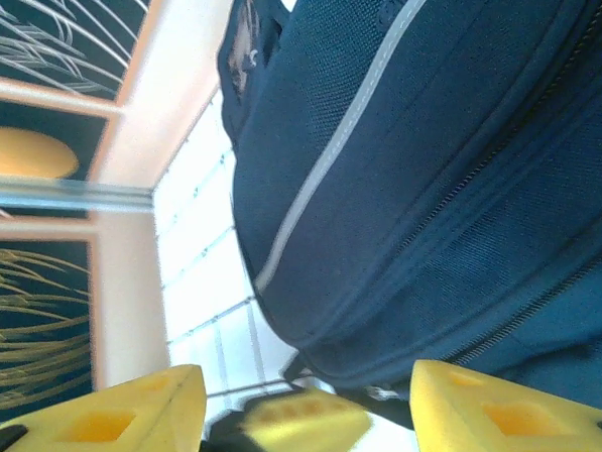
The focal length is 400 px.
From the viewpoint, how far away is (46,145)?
2.151 ft

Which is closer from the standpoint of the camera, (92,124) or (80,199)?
(92,124)

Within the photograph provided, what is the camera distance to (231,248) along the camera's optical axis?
0.53m

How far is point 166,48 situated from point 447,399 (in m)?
0.56

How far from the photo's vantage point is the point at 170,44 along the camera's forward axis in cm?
52.1

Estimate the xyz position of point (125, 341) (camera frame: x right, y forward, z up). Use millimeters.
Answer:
(-328, 732, -216)

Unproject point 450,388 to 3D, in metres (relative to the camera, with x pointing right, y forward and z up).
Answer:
(0.028, 0.074, -0.031)

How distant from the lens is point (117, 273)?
778mm

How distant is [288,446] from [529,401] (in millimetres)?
158

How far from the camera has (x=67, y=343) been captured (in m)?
0.68

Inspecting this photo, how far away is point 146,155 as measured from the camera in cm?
73.2

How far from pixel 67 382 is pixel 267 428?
0.62 meters

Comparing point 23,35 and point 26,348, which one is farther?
point 26,348

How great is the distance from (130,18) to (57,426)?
52.7cm

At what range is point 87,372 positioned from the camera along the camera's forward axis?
26.79 inches

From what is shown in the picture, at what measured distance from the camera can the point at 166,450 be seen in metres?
0.07

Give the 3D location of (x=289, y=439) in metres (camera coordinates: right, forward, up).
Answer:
(-0.006, 0.195, -0.107)

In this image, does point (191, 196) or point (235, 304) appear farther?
point (191, 196)

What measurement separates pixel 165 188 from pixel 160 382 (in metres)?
0.70

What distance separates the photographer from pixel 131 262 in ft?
2.63

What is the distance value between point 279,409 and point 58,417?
0.512 feet

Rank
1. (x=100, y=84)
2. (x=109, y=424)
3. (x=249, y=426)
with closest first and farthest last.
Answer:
1. (x=109, y=424)
2. (x=249, y=426)
3. (x=100, y=84)

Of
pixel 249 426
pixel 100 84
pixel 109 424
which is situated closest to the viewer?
pixel 109 424
